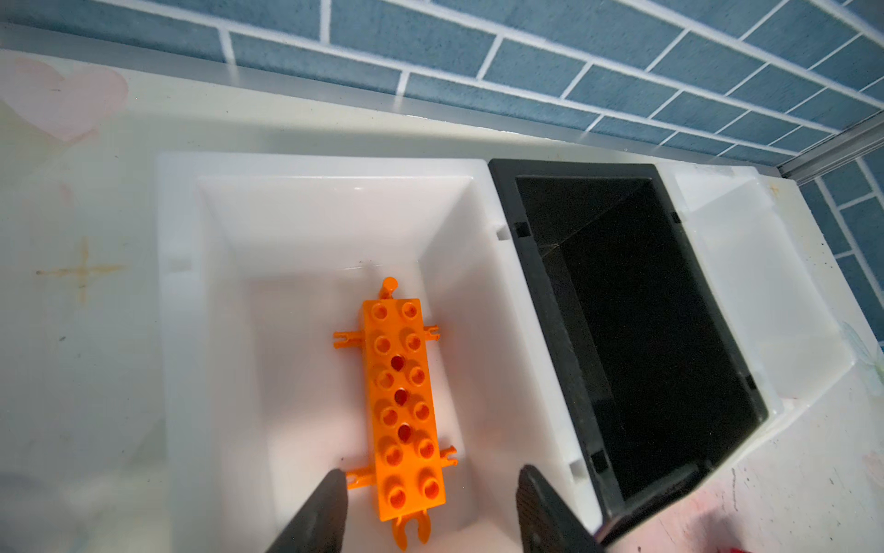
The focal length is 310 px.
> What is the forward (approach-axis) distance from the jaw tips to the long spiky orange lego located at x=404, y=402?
I'd say 0.053 m.
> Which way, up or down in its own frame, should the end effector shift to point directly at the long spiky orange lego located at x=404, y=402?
It's down in the gripper's frame.
